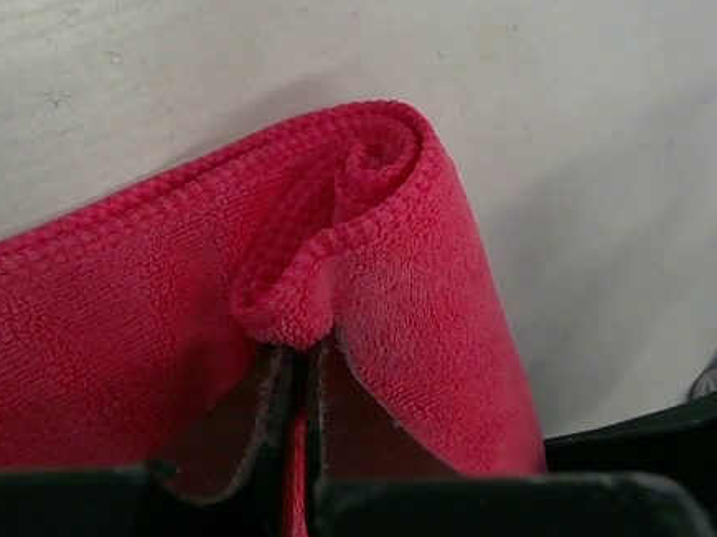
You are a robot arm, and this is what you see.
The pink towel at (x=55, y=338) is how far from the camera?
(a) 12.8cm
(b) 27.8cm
(a)
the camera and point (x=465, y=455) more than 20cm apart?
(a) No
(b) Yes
(a)
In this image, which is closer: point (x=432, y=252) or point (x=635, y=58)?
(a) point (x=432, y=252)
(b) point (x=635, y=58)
(a)
